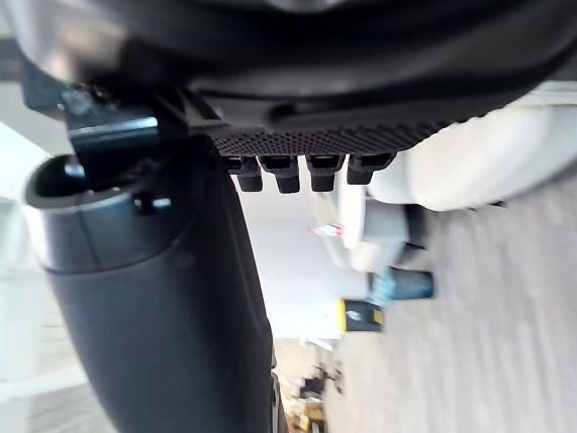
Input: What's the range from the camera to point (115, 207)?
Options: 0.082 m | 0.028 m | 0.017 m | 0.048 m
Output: 0.048 m
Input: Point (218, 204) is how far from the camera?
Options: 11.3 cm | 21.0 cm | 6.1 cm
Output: 6.1 cm
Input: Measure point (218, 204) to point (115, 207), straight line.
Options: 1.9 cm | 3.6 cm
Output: 1.9 cm
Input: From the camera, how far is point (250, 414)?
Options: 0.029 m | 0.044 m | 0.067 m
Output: 0.067 m
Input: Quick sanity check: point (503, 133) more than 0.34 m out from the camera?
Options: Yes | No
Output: Yes
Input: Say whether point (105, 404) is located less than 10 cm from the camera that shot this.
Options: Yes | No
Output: Yes
